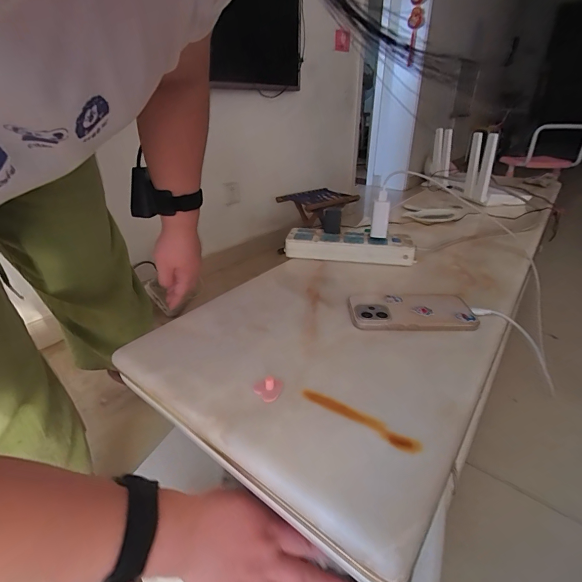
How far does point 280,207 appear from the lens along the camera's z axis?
197.5 centimetres

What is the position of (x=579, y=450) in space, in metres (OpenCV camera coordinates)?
(0.657, 0.363, 0.775)

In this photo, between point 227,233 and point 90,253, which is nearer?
point 90,253

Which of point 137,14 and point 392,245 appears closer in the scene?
point 137,14

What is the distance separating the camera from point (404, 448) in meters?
0.282

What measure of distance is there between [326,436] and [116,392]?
34.49 inches

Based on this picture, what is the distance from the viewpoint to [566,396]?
817mm

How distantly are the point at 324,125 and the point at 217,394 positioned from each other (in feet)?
6.653

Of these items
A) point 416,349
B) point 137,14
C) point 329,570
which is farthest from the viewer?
point 416,349

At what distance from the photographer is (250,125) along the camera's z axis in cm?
179.8

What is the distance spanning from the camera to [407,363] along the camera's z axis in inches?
14.78

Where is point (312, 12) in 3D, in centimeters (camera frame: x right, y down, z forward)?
(10.2, -133.0, 162.6)

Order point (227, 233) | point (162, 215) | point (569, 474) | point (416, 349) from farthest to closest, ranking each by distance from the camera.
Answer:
point (227, 233) > point (569, 474) > point (162, 215) > point (416, 349)

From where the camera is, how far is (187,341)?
0.413 meters

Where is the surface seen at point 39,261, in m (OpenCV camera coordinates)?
(-0.403, -0.048, 0.546)

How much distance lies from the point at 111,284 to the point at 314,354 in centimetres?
43.8

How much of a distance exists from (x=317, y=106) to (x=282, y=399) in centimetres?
199.3

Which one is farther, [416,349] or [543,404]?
[543,404]

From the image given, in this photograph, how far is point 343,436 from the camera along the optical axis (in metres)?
0.291

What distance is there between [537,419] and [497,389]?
0.106 m

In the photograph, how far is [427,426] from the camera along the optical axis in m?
0.301

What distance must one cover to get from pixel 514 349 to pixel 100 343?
3.259 ft

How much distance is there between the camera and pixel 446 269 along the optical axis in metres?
0.595
